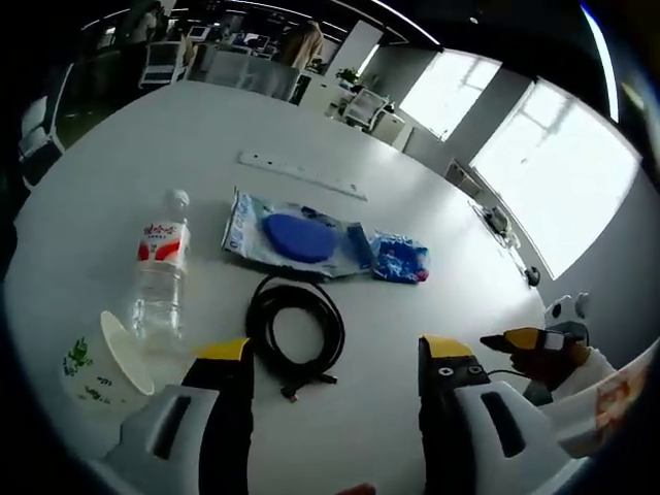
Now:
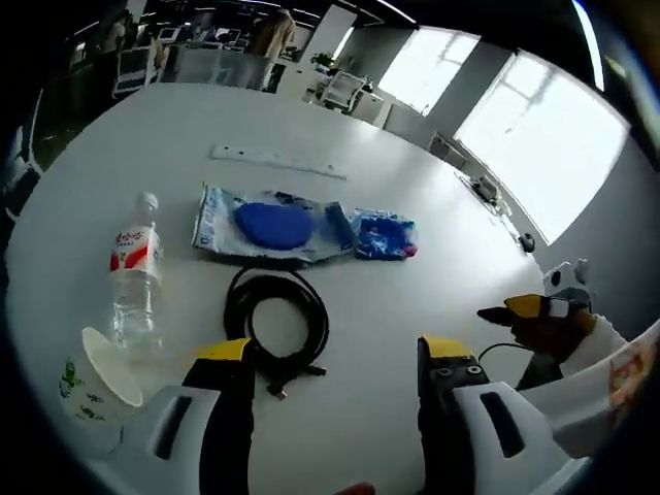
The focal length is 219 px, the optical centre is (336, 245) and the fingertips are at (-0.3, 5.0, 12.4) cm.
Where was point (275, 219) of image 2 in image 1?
[301, 232]
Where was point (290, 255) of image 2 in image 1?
[313, 268]
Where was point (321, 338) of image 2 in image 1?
[336, 349]
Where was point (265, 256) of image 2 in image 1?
[290, 266]
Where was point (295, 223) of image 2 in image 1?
[318, 238]
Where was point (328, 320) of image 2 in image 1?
[344, 332]
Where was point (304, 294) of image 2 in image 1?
[323, 306]
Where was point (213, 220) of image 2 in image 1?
[243, 225]
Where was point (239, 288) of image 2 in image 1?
[264, 294]
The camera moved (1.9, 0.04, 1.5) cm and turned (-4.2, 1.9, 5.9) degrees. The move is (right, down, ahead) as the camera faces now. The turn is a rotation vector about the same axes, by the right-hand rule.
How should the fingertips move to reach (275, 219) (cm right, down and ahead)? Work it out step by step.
Same point in image 1: (301, 232)
Lens distortion: too large to triangulate
Depth by eye ≈ 27.8 cm
Right of the camera ≈ -8.0 cm
Down from the camera ≈ -3.4 cm
Offset = (right, down, depth) - fingertips = (-8.0, -3.4, 27.8) - (-0.3, 5.0, 12.4) = (-7.7, -8.4, 15.4) cm
Would closing now pinch that exact spot? no
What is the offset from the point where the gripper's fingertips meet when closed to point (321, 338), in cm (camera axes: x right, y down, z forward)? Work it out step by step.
Same point in image 1: (336, 349)
Lens distortion: too large to triangulate
Depth by eye ≈ 19.8 cm
Right of the camera ≈ -1.5 cm
Down from the camera ≈ 9.1 cm
Offset = (right, down, depth) - fingertips = (-1.5, 9.1, 19.8) - (-0.3, 5.0, 12.4) = (-1.2, 4.1, 7.4) cm
Would closing now pinch that exact spot? no
